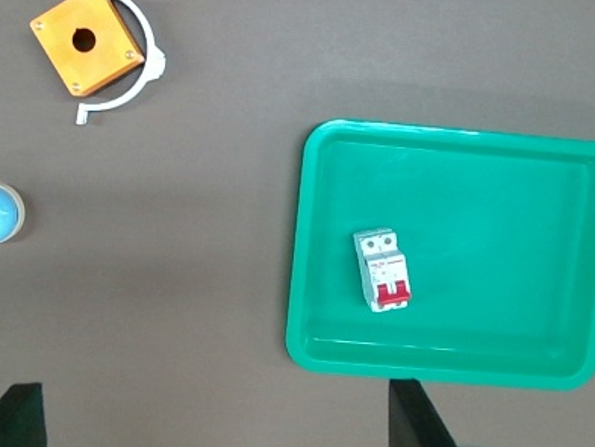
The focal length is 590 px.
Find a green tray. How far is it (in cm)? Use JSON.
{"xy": [504, 220], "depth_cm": 61.6}
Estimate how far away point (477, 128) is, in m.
0.60
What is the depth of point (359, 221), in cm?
61.6
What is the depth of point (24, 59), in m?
0.59
